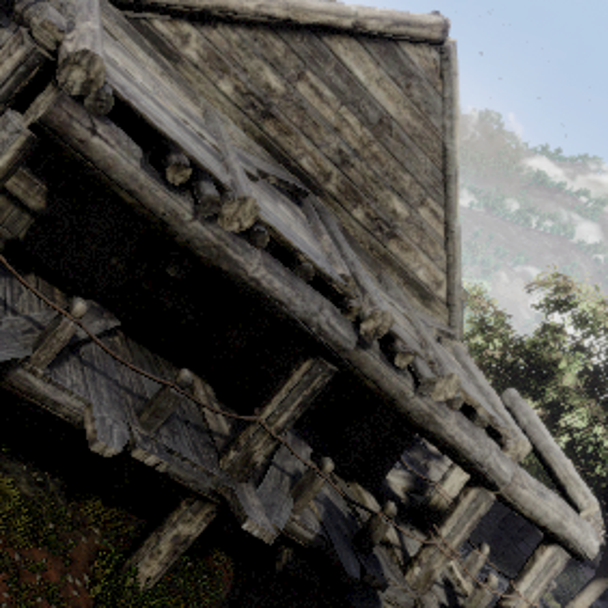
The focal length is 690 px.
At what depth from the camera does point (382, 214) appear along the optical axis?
11016mm

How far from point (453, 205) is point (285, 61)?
3.77 metres

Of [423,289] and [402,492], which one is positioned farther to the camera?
[402,492]

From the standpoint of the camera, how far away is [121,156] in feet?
20.4

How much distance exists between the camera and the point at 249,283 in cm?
747

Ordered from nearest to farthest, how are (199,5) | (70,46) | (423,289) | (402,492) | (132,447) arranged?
(70,46)
(132,447)
(199,5)
(423,289)
(402,492)

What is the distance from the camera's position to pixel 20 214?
806cm

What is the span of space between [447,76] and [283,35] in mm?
2625

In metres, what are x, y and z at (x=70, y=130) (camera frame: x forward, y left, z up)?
(5.83, 2.11, 1.58)

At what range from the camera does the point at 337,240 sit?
9394 mm

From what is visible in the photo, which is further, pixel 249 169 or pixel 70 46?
pixel 249 169

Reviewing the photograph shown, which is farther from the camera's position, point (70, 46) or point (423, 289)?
point (423, 289)

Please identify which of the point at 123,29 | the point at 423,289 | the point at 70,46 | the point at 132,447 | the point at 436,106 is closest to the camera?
the point at 70,46

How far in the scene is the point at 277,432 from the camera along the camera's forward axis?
8.45 meters

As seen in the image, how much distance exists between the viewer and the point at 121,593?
8377 millimetres

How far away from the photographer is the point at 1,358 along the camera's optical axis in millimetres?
5978

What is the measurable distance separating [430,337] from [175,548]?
175 inches

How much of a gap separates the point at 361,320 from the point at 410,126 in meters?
3.62

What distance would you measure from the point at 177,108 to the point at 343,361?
362 centimetres

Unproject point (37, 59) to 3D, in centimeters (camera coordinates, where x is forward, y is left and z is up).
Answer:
(715, 301, 279)

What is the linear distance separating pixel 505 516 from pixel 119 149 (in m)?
28.9

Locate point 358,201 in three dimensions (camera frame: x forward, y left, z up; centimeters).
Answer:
(1073, -76, 161)

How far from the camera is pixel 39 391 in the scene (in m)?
6.61
